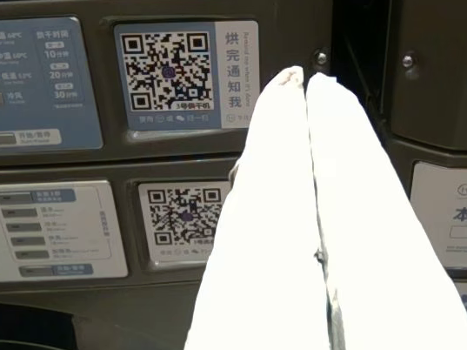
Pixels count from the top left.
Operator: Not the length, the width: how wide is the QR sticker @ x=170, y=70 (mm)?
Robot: It's about 100 mm across.
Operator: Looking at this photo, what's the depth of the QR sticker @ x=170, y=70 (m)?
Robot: Depth: 0.413 m.
